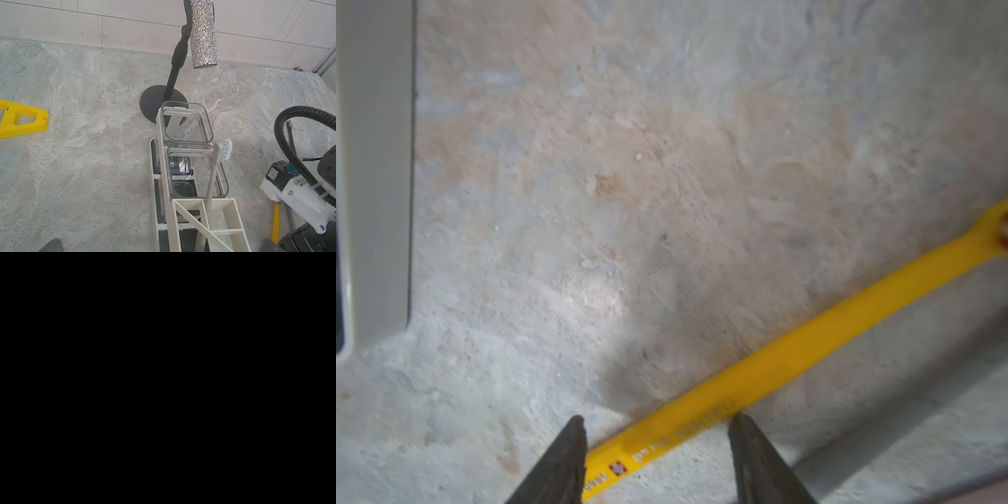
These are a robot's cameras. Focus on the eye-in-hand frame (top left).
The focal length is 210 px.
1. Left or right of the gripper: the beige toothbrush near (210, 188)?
right
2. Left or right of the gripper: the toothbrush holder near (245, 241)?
right
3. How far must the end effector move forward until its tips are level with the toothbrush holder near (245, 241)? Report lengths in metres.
0.088
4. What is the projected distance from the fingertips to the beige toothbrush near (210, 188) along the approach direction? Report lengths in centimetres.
12.3
